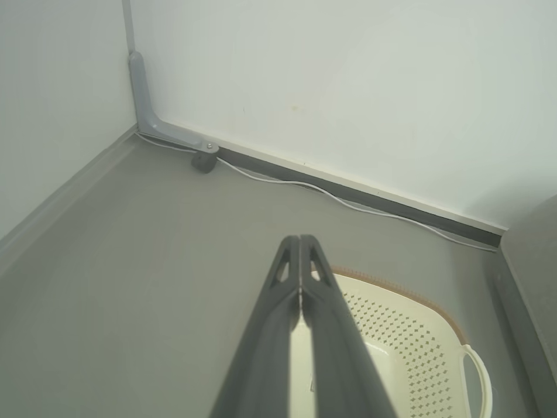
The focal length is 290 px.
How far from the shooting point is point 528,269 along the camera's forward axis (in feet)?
1.730

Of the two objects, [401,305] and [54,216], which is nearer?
[401,305]

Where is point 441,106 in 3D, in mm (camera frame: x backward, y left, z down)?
(-592, -353, -223)

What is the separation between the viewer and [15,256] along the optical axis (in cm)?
53.4

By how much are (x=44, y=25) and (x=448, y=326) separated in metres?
0.770

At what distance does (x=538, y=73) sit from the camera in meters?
0.498

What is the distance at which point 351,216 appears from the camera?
77.2 cm

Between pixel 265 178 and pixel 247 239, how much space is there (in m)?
0.225

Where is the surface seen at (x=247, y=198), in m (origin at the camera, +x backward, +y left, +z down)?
(-0.751, 0.076, -0.028)

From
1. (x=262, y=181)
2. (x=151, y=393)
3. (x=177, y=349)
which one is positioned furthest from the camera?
(x=262, y=181)

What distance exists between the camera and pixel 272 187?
0.798 m

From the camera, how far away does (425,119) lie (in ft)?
2.028

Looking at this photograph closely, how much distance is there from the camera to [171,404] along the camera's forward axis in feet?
1.355

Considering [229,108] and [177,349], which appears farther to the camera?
[229,108]

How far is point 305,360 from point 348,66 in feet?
1.847

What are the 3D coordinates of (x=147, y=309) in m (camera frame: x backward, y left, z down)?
(-0.512, 0.227, 0.176)

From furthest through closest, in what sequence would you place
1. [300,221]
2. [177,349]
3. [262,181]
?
[262,181] → [300,221] → [177,349]

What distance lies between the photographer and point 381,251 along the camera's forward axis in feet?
2.294

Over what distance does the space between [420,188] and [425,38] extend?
36.6cm

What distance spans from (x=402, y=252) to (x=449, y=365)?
0.348 meters

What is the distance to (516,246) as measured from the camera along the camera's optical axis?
579mm

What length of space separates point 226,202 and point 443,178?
0.560 m
